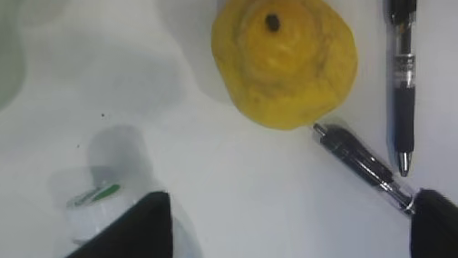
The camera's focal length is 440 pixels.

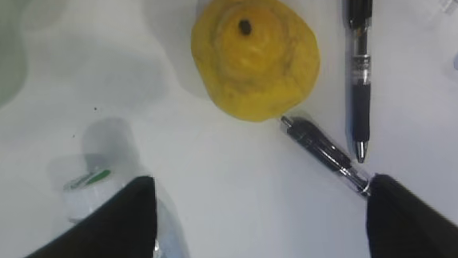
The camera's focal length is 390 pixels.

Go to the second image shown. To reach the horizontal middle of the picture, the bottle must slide right.
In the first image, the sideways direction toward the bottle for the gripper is left.
